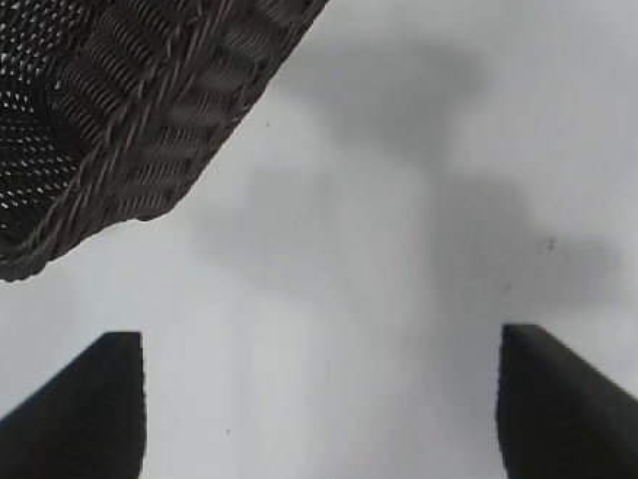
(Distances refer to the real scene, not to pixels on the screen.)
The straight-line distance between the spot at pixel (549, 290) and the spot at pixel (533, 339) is 198 mm.
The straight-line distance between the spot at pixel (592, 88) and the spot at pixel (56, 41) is 266 mm.
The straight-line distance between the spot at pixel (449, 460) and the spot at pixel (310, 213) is 125 mm.
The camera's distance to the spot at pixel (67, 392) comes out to 97 mm.
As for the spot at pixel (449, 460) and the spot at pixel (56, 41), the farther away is the spot at pixel (56, 41).
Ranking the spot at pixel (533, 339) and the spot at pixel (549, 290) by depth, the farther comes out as the spot at pixel (549, 290).
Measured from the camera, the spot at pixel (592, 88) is 304 mm away.
